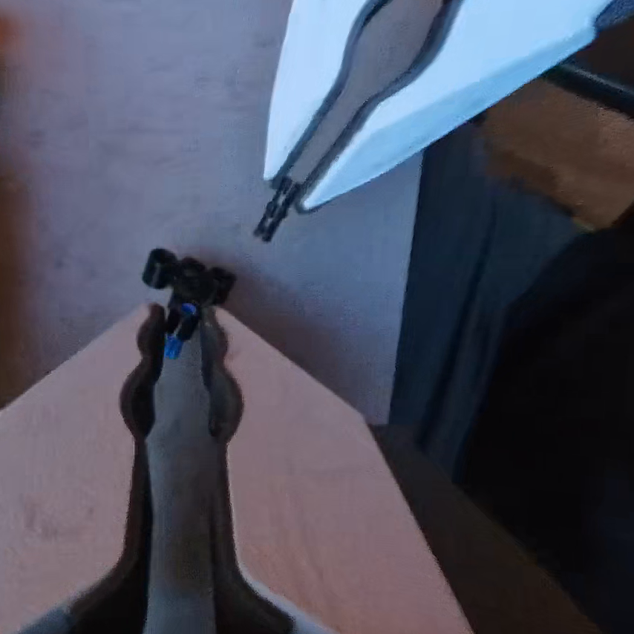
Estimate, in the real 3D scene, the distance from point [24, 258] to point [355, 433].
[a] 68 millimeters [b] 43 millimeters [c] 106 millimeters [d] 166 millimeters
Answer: c
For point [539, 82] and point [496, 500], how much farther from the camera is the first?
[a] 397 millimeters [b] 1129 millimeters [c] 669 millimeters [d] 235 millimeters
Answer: b
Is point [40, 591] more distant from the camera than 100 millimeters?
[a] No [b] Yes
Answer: a
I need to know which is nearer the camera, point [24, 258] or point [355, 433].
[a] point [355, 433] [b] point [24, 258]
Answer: a
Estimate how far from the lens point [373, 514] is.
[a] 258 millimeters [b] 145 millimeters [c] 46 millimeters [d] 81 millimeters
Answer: d
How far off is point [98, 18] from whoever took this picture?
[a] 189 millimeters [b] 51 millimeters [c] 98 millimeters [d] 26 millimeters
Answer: a
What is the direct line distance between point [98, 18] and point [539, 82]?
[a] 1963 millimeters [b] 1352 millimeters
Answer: b
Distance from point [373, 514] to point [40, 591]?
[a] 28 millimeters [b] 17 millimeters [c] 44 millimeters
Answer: c
